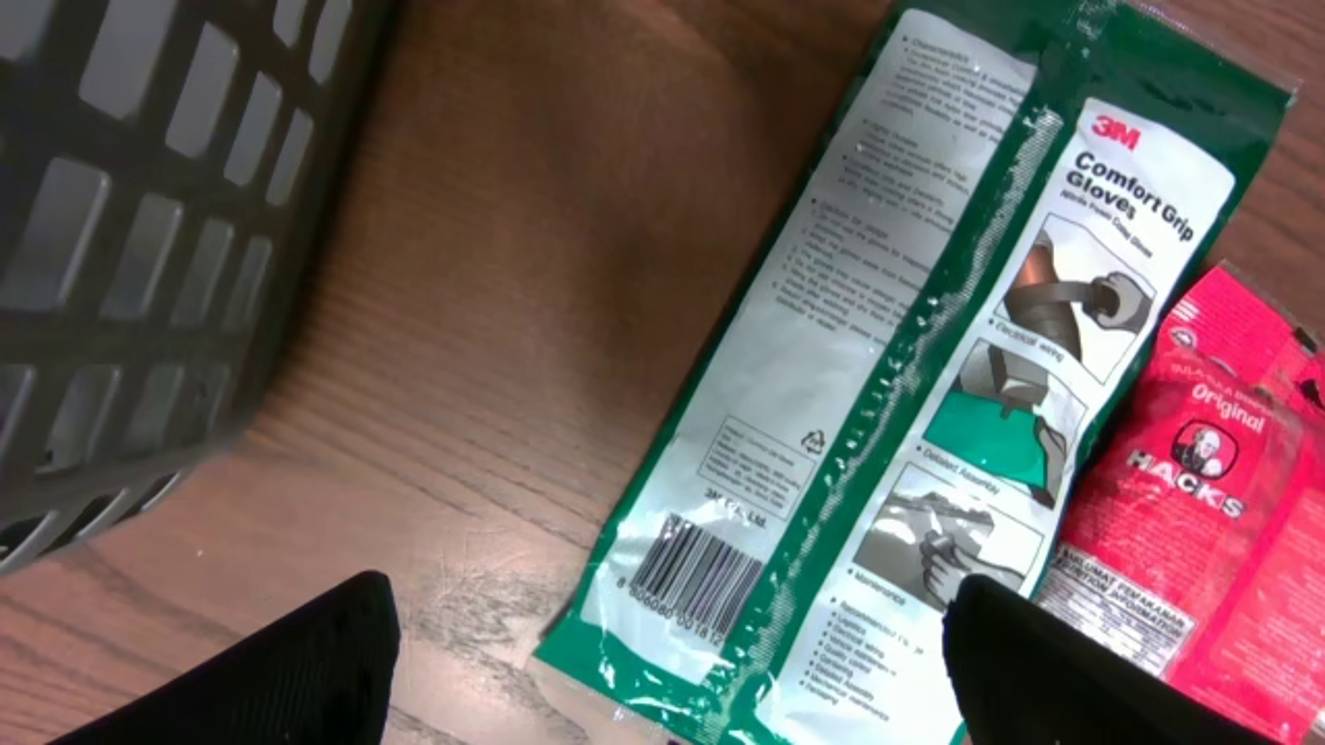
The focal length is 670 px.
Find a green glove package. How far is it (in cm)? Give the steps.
Location: (1050, 135)
Opposite edges: (744, 281), (1079, 467)
Span in pixels = √((1079 - 744)² + (467 - 281)²) = 383 px
Actual span ≈ 12.9 cm
Depth = focal length · actual span / span in pixels = 670 · 12.9 / 383 = 22.6 cm
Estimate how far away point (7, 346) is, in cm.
11.4
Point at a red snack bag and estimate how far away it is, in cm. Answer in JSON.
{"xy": [1185, 580], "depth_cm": 21.0}
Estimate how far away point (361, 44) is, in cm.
21.5
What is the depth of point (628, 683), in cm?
22.6
